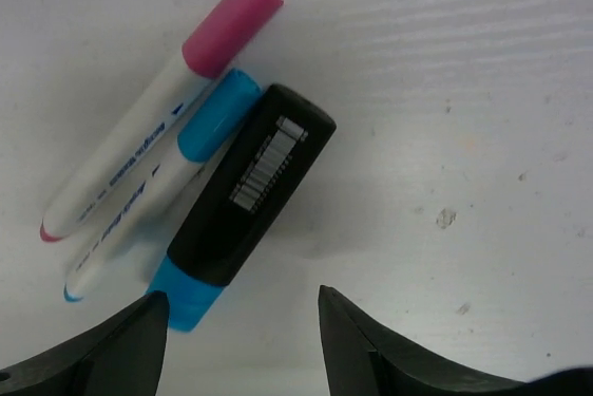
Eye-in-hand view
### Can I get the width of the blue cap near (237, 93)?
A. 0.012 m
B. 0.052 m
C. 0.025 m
A

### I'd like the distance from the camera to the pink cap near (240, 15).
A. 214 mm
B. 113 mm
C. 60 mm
B

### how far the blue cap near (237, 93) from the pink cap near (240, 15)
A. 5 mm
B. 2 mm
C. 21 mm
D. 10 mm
C

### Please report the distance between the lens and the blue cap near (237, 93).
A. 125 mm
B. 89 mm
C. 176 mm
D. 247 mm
A

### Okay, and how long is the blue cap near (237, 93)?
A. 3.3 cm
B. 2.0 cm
A

